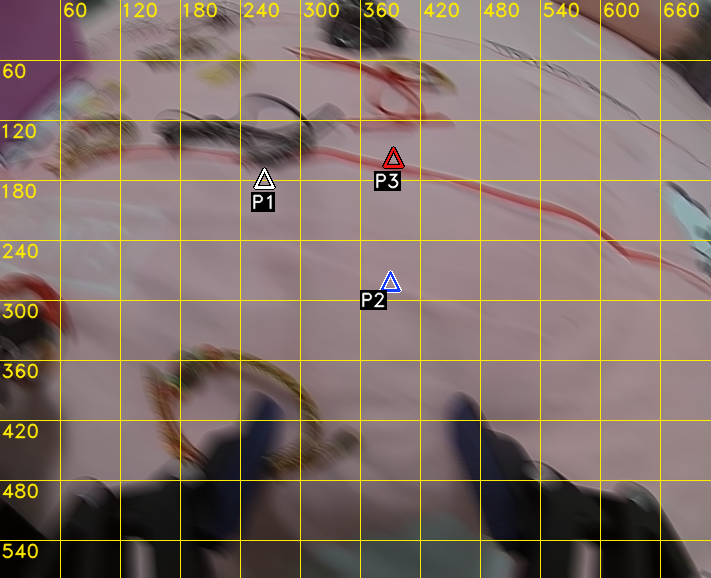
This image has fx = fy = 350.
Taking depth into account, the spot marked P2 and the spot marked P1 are 7.6 cm apart.
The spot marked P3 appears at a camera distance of 16.0 cm.
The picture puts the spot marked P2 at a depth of 12.7 cm.
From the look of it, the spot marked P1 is 15.0 cm from the camera.
